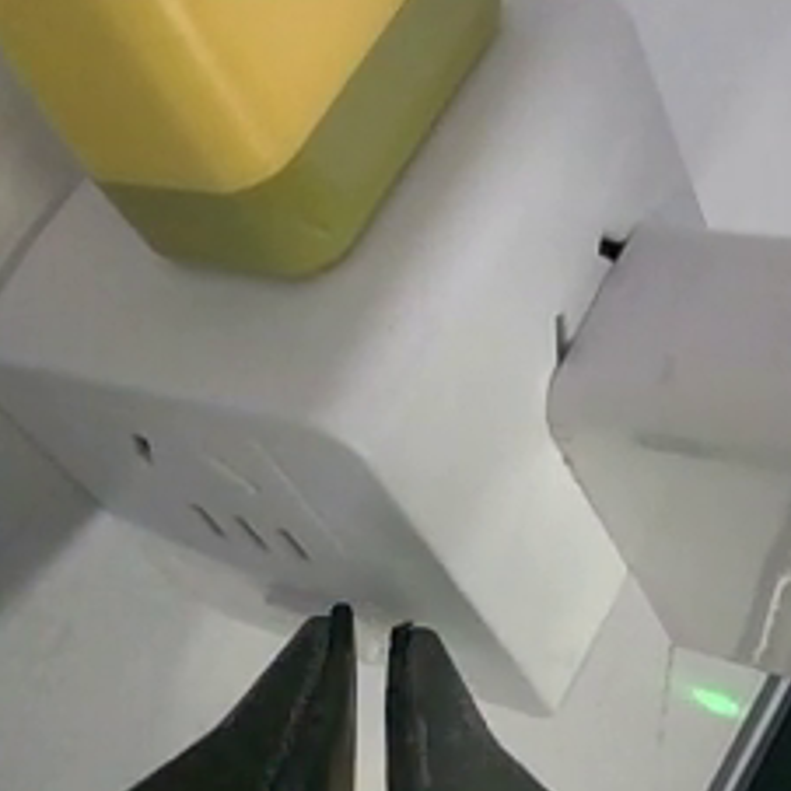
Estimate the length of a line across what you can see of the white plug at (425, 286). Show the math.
True size ≈ 7.9 cm
Edges: (225, 572), (622, 7)
Size in the image = √((622 − 225)² + (572 − 7)²) = 691 px
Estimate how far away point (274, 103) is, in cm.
11.6
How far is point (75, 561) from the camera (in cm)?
17.2
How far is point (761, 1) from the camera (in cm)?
30.0
